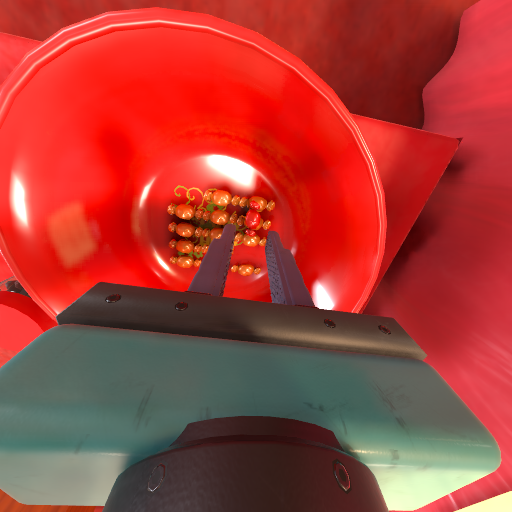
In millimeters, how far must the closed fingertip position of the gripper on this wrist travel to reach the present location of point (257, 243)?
77

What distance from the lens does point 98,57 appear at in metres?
0.113

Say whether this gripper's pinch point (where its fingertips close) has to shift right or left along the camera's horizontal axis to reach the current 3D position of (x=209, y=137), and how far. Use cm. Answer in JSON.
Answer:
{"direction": "left", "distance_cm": 4.8}

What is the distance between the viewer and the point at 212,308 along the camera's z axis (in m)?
0.072

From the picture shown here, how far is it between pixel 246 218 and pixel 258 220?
1.6cm

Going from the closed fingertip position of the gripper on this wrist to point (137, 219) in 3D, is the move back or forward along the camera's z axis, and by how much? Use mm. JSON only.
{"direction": "forward", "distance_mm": 58}

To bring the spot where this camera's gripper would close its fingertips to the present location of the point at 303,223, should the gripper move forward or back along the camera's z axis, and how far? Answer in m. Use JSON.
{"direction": "forward", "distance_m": 0.055}

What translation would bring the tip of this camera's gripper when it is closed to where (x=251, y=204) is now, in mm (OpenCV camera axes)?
(0, -46, 34)

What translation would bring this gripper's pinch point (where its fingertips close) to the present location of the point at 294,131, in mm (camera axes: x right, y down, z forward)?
(36, -77, -61)

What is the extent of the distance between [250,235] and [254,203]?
4.5 centimetres

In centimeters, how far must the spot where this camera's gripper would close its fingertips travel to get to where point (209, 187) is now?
10.7

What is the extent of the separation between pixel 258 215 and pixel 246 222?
0.061ft

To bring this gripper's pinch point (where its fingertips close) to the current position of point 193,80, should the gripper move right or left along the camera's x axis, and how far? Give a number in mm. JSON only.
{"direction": "left", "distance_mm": 37}

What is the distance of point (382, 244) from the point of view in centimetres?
16.5

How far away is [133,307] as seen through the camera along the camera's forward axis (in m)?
0.066

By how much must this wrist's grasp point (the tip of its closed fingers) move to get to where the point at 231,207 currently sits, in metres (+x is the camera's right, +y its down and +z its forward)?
(-0.030, -0.050, 0.064)

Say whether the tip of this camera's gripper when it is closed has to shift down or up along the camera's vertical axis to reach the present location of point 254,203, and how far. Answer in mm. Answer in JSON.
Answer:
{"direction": "up", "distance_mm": 47}

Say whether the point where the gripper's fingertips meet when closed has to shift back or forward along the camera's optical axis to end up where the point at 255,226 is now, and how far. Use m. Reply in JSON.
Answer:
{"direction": "forward", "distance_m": 0.045}

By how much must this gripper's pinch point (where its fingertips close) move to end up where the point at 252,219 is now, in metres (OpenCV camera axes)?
(0.001, -0.027, 0.037)

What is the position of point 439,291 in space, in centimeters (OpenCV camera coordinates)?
(30.7, 5.9, 31.2)
